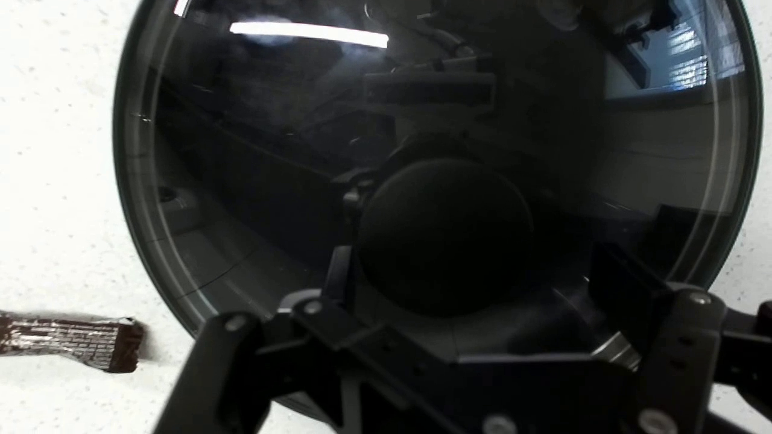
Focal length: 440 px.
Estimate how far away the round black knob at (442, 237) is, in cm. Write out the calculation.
Actual size ≈ 5.6 cm
Edges: (385, 295), (504, 176)
Size in pixels = √((504 - 385)² + (295 - 176)²) = 168 px
Distance = focal length · actual size / size in pixels = 440 · 5.6 / 168 = 14.7 cm
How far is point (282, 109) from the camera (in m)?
0.244
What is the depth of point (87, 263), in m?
0.281
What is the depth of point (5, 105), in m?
0.247
